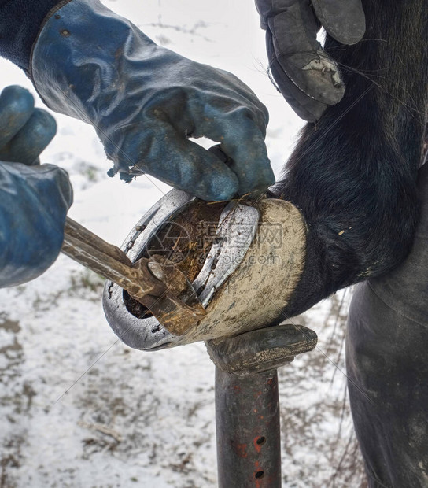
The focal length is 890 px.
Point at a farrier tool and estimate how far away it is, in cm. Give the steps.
Location: (137, 277)
Endpoints: (64, 231), (201, 316)
Apparent span = √((201 - 64)² + (316 - 231)²) = 161 px
Real span ≈ 11.3 cm
Distance from the camera = focal length · real span / apparent span = 890 · 11.3 / 161 = 62.5 cm
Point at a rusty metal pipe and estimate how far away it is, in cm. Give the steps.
Location: (247, 430)
Endpoints: (245, 376), (250, 486)
Apparent span = √((250 - 245)² + (486 - 376)²) = 110 px
Real span ≈ 9.1 cm
Distance from the camera = focal length · real span / apparent span = 890 · 9.1 / 110 = 73.6 cm
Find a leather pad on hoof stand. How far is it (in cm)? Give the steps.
Location: (261, 349)
Endpoints: (211, 359), (317, 338)
Apparent span = √((317 - 211)² + (359 - 338)²) = 108 px
Real span ≈ 8.3 cm
Distance from the camera = focal length · real span / apparent span = 890 · 8.3 / 108 = 68.4 cm
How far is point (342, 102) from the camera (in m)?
0.69
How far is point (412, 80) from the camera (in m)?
0.70
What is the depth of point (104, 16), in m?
0.72
